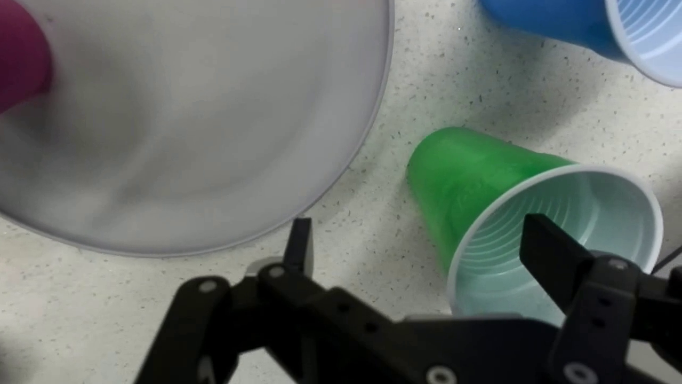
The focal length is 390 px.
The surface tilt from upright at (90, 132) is 90 degrees.
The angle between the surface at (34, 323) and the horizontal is 0 degrees.
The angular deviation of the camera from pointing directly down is 26 degrees.
